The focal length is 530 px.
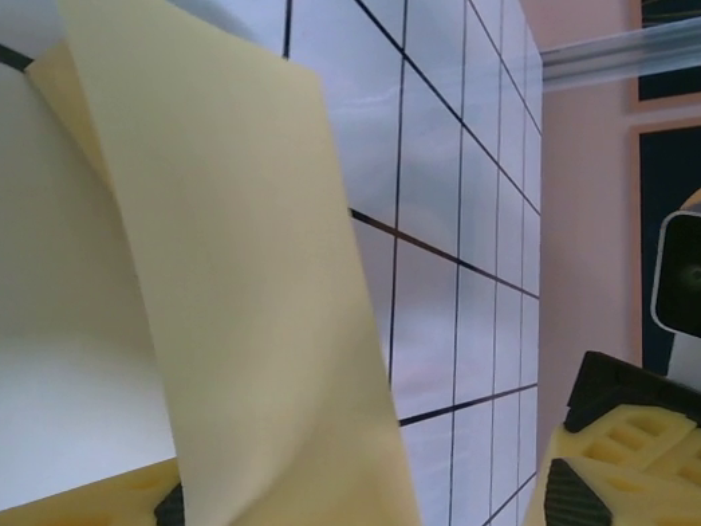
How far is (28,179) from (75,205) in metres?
0.01

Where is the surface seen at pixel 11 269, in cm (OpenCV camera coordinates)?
(-7.2, 0.1, 11.6)

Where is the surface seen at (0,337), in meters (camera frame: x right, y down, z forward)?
(-0.073, 0.016, 0.113)

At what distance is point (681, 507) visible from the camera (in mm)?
67

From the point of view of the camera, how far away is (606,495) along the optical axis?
0.07 meters

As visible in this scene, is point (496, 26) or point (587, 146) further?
point (587, 146)

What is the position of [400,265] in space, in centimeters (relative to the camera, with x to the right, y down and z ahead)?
(2.7, 0.1, 28.3)

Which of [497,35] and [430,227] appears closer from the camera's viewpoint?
[430,227]

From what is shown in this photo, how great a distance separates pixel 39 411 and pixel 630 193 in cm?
69.2

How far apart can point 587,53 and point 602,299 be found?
1.056 ft

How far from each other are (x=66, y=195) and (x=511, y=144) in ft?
1.48

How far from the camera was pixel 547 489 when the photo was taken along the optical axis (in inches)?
3.54

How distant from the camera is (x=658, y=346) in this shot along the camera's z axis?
0.61 meters

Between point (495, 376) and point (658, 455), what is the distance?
0.32 metres

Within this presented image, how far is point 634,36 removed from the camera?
0.65m

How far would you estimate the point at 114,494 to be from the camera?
75 mm

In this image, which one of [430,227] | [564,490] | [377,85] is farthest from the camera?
[430,227]

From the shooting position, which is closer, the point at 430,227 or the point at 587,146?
the point at 430,227

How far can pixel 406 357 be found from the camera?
0.948ft

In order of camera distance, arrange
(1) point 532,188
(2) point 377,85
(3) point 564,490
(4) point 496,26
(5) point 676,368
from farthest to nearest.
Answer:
(1) point 532,188 > (4) point 496,26 > (2) point 377,85 > (5) point 676,368 > (3) point 564,490

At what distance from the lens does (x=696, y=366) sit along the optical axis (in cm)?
17.1

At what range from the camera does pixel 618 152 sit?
0.67 m

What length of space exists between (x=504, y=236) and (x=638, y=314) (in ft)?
0.88
